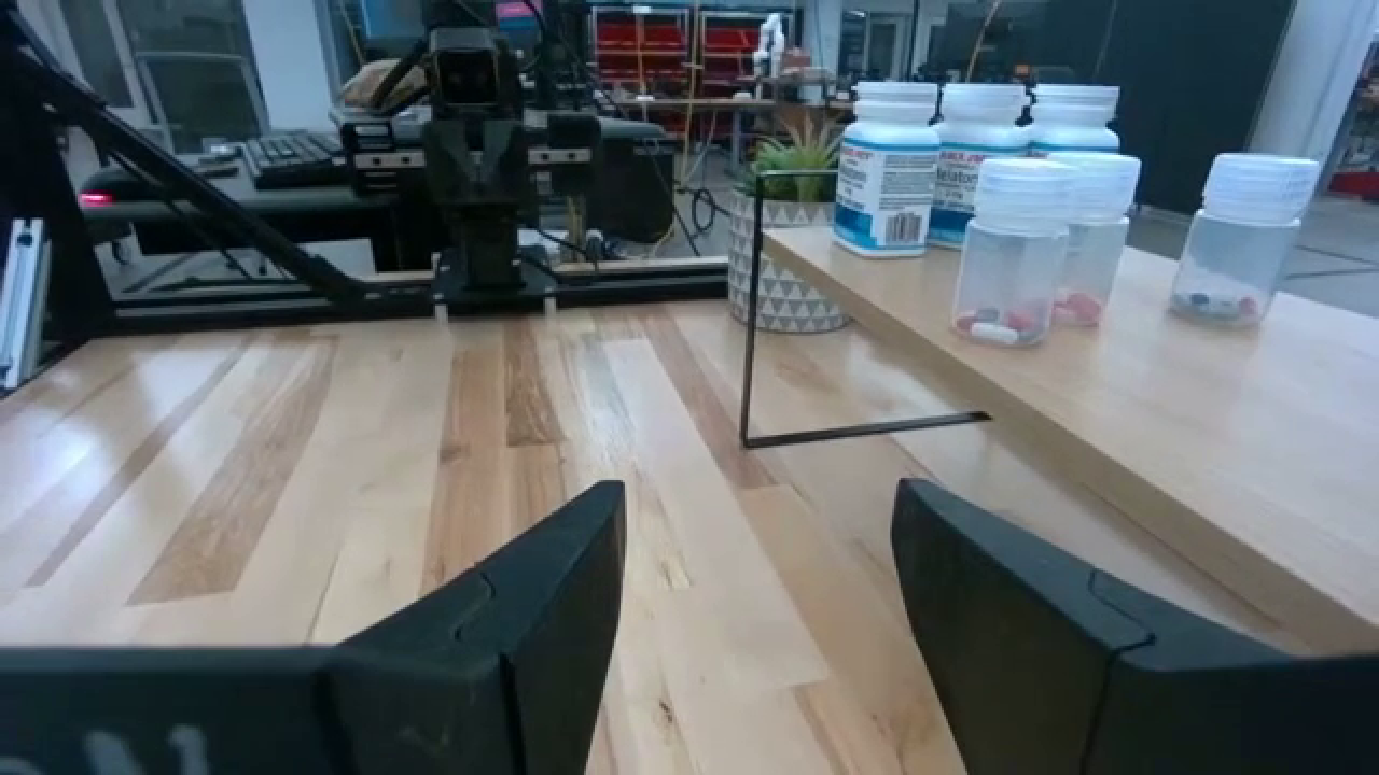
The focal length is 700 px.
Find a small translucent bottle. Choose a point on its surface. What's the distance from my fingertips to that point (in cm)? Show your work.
Where the fingertips would meet: pixel (765, 513), depth ≈ 10.9 cm
Small translucent bottle: pixel (1018, 229), depth ≈ 23.5 cm
Ahead = object depth - fingertip depth = 23.5 - 10.9 = 12.6 cm
Right of the fingertips ≈ 9.8 cm
Down from the fingertips ≈ -7.4 cm
Total distance = √(ahead² + right² + down²) = √(12.6² + 9.8² + (-7.4)²) = 17.6 cm
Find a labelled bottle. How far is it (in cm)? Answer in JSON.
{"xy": [979, 132], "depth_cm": 36.1}
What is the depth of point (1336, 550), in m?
0.146
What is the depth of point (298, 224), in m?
1.001
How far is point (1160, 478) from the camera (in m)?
0.171
